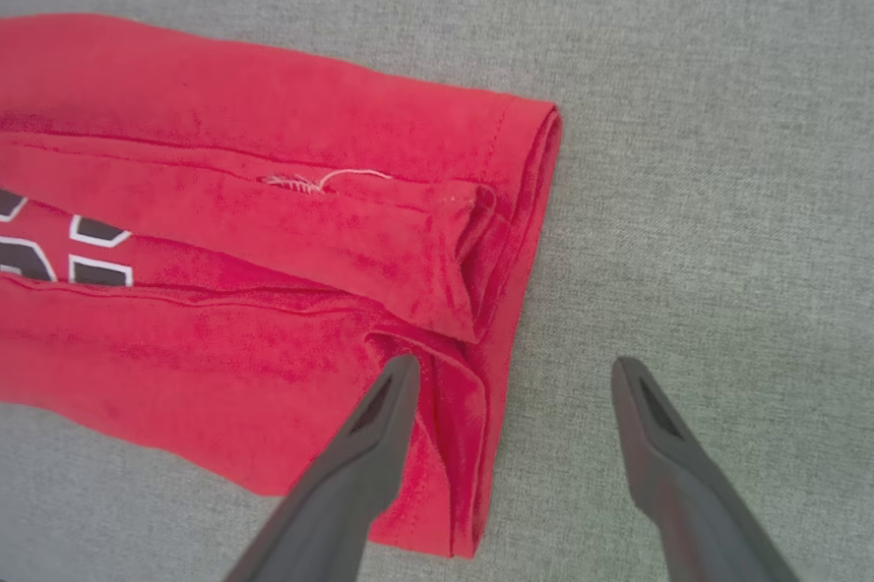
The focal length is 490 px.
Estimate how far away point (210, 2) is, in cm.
17.5
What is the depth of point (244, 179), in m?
0.156
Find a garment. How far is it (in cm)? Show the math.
Pixel: (200, 220)
Endpoints: (146, 444), (225, 42)
Apparent size = sqrt((225 - 146)**2 + (444 - 42)**2) = 410 px
Physical size ~ 13.8 cm
Distance = focal length * physical size / apparent size = 490 * 13.8 / 410 = 16.5 cm
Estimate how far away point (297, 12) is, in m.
0.169
